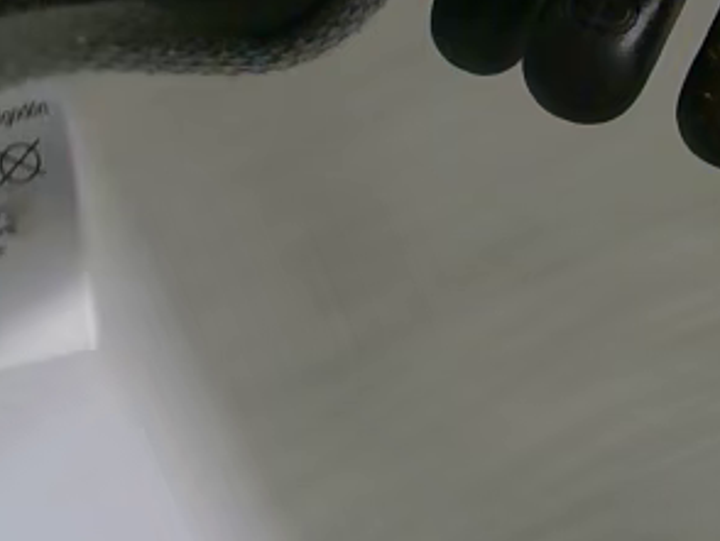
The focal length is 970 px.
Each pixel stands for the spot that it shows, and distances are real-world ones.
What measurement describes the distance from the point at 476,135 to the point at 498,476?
0.740ft

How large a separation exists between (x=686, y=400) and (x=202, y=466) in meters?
0.306

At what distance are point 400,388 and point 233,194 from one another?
166 millimetres

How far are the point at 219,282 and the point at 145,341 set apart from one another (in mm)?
60

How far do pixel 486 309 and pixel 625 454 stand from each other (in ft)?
0.421

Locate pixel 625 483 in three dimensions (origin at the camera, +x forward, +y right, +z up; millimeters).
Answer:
(626, 171, -136)

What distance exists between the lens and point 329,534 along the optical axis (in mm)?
692

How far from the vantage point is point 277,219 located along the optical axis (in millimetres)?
632

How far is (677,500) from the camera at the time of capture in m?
0.620

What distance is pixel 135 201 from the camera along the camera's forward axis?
2.143 ft

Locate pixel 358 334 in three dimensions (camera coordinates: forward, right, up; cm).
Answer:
(64.1, 0.0, -4.0)

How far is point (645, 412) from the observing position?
1.996 ft

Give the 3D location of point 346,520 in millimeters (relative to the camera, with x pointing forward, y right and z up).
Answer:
(685, -7, -168)

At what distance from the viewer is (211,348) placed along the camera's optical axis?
0.672 meters

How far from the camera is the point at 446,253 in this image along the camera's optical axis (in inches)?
24.00

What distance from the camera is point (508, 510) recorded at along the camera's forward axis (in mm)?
652

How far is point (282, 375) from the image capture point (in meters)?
0.665

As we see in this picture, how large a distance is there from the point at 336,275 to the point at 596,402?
0.184 metres
